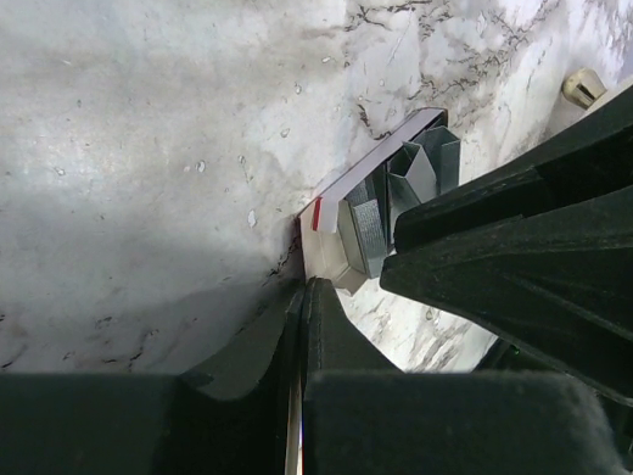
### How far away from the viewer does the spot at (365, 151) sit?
0.158 m.

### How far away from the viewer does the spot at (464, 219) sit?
0.140 m.

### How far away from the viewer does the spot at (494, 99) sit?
0.241 m.

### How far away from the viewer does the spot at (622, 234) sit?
0.097 m.

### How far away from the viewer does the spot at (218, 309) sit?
0.126 m.

